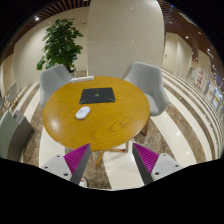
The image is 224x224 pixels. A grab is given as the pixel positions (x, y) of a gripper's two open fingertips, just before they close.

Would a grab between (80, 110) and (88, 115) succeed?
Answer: Yes

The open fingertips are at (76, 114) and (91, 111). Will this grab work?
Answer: Yes

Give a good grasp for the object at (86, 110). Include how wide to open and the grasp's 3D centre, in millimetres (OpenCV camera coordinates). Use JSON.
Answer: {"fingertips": [[76, 118], [90, 113]], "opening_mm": 90, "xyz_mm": [-165, 24, 482]}

